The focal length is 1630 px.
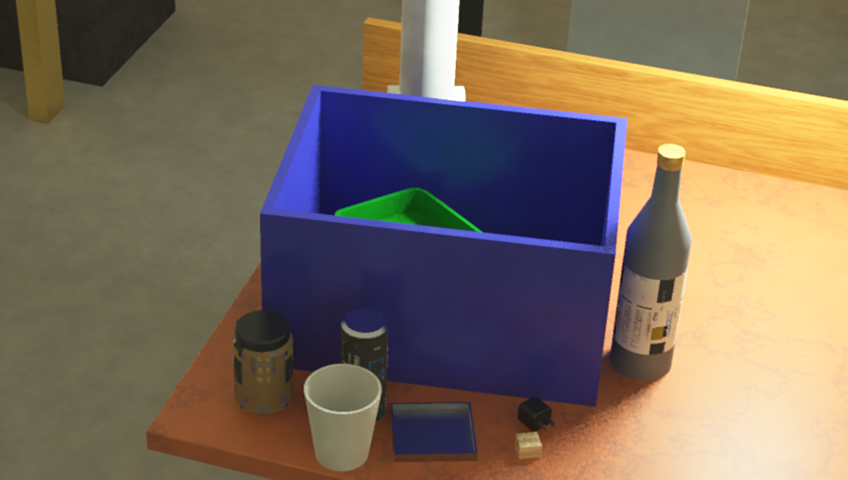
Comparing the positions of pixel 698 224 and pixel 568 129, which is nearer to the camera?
pixel 568 129

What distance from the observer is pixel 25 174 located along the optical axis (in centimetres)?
369.1

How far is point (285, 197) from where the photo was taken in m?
1.909

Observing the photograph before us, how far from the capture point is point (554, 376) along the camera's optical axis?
1.903 meters

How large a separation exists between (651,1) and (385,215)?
1591mm

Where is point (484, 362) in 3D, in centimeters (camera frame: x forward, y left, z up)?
(190.7, -7.1, -14.3)

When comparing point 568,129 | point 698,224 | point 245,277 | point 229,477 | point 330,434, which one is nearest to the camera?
point 330,434

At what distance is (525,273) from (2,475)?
141.7 cm

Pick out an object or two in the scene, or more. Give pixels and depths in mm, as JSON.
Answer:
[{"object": "block", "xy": [528, 445], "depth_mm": 1832}, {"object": "cup", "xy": [342, 430], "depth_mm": 1766}]

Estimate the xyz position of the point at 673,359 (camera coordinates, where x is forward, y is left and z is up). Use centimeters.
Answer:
(199.9, -30.6, -14.6)

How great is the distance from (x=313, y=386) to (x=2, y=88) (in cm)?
244.2

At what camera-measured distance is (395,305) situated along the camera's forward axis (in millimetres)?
1878

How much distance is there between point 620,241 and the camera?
2205 mm

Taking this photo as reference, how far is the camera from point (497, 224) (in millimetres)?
2142

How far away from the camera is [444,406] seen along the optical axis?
189.9 cm

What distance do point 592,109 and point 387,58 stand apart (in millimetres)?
316

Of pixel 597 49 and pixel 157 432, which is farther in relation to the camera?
pixel 597 49

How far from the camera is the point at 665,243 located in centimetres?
185.5
